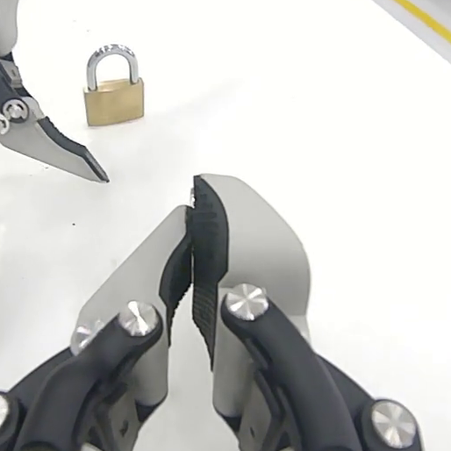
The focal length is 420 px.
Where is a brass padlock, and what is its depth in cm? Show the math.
Location: (117, 99)
Endpoints: (87, 87), (142, 80)
Size in pixels = sqrt((142 - 87)**2 + (87 - 80)**2) = 55 px
Physical size ~ 4.1 cm
Depth = focal length * physical size / size in pixels = 420 * 4.1 / 55 = 31.3 cm
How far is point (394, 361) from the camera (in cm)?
22.3
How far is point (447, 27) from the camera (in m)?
2.078
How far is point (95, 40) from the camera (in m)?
0.399
